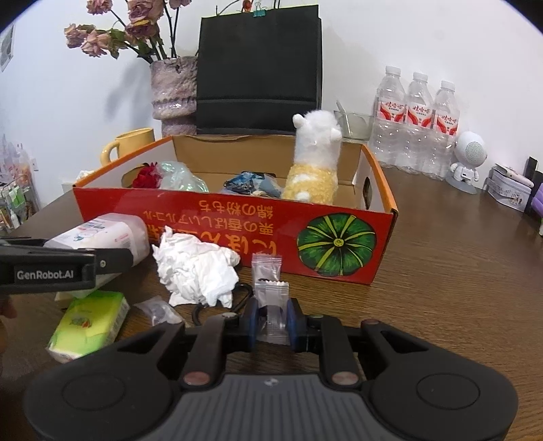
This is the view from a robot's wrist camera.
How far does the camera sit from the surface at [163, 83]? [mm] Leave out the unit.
446
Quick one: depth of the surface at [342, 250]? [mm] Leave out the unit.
189
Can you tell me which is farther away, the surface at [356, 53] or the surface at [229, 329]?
surface at [356, 53]
